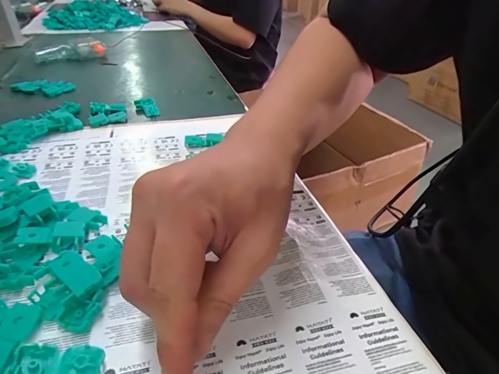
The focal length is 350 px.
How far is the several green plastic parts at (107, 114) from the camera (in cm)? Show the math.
Edge pixels: (88, 117), (127, 120)
Real size: about 5.0 cm
Apparent size = sqrt((127 - 88)^2 + (120 - 117)^2) = 39 px
Depth = focal length * real size / apparent size = 350 * 5.0 / 39 = 44.9 cm
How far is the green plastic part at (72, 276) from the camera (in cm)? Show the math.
Edge pixels: (56, 257), (92, 290)
Real size: about 3.0 cm
Apparent size = sqrt((92 - 56)^2 + (290 - 257)^2) = 49 px
Depth = focal length * real size / apparent size = 350 * 3.0 / 49 = 21.4 cm
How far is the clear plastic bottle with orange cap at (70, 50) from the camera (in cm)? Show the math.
Edge pixels: (34, 57), (105, 45)
Real size: about 13.3 cm
Apparent size = sqrt((105 - 34)^2 + (57 - 45)^2) = 72 px
Depth = focal length * real size / apparent size = 350 * 13.3 / 72 = 64.7 cm
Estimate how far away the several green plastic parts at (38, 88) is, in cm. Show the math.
Edge pixels: (10, 85), (74, 90)
Real size: about 9.5 cm
Apparent size = sqrt((74 - 10)^2 + (90 - 85)^2) = 64 px
Depth = focal length * real size / apparent size = 350 * 9.5 / 64 = 52.0 cm
